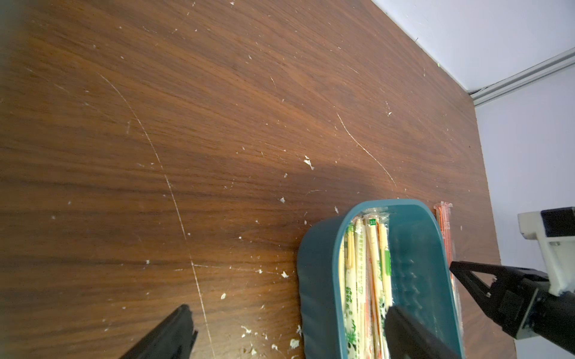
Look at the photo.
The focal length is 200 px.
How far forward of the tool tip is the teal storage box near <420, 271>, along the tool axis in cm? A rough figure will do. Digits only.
11
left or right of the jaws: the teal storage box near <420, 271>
right
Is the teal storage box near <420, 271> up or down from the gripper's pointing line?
down
